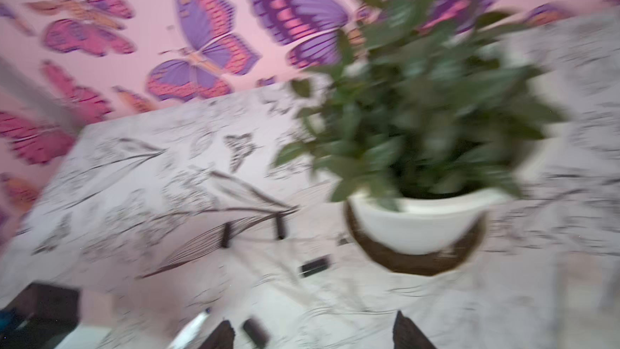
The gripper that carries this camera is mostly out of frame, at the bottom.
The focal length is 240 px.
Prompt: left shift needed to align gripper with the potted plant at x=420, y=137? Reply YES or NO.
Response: NO

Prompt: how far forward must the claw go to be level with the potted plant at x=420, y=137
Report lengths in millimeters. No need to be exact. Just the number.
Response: 68

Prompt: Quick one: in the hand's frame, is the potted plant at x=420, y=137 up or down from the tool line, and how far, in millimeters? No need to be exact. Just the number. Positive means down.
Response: -56

